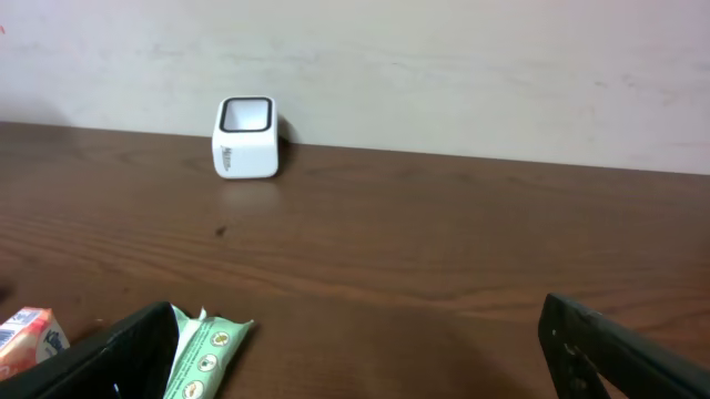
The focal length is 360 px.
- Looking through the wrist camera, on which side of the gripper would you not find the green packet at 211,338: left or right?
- Right.
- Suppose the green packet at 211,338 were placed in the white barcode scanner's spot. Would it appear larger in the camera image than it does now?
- No.
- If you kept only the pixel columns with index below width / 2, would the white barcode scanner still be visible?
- Yes.
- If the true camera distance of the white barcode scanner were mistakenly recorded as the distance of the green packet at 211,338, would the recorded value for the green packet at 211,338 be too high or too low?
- Too high.
